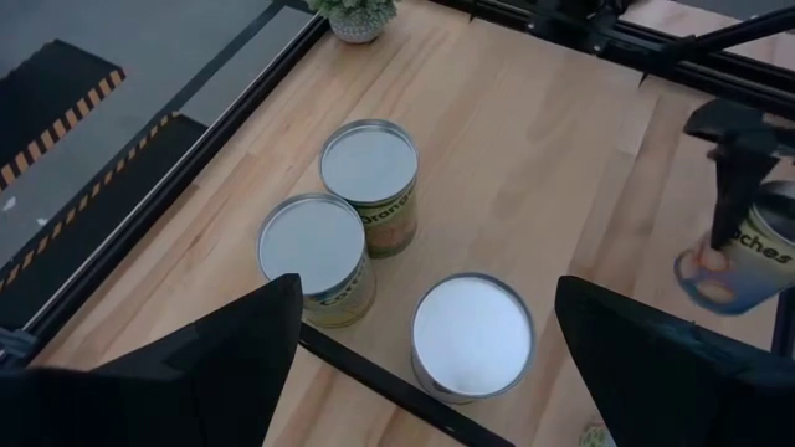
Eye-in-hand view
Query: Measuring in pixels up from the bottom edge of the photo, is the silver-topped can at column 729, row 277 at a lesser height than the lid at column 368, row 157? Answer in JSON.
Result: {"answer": "yes"}
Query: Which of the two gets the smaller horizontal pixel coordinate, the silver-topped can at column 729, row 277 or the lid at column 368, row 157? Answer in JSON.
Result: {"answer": "the lid"}
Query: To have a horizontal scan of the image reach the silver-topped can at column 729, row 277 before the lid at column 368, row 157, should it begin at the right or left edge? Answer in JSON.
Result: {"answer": "right"}
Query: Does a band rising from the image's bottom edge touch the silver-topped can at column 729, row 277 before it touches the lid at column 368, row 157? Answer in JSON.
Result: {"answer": "yes"}
